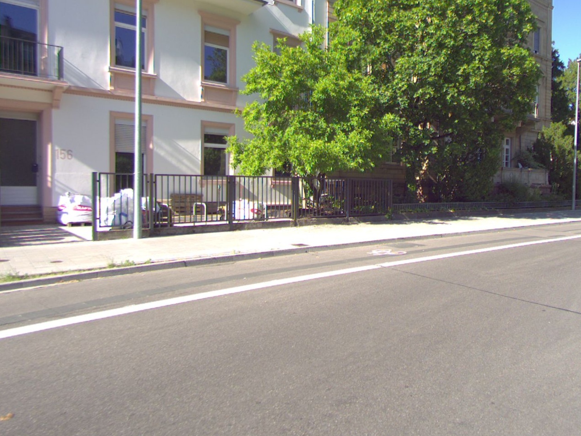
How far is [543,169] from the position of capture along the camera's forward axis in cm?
2527

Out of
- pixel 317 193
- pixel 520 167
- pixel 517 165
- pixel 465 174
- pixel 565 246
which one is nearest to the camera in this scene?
pixel 565 246

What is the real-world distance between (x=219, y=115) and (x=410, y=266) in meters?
11.4

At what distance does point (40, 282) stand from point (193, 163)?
10.5 meters

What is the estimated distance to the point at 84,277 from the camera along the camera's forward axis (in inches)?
294

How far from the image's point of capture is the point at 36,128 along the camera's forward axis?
15.1 metres

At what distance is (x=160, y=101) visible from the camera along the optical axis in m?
16.3

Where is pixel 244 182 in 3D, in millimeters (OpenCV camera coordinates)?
(-1797, -1381, 18338)

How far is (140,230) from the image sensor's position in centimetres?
1150

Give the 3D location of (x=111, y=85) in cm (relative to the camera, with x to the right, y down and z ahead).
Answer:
(-584, -421, 1546)

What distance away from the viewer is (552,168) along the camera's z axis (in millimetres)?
27240

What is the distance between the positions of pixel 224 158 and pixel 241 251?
924 centimetres

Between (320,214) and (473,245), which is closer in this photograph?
(473,245)

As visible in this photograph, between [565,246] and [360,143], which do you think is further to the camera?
[360,143]

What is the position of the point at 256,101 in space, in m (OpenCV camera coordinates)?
(-1.35, -4.58, 18.41)

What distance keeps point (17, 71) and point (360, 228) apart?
1126 centimetres

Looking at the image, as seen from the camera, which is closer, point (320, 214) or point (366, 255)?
point (366, 255)

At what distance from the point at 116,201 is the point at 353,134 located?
6.75 meters

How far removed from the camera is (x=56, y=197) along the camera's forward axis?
14.9m

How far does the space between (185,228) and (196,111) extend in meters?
6.29

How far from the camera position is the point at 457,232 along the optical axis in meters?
13.6

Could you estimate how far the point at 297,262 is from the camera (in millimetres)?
8783

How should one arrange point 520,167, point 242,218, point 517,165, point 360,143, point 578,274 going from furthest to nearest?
point 517,165, point 520,167, point 242,218, point 360,143, point 578,274
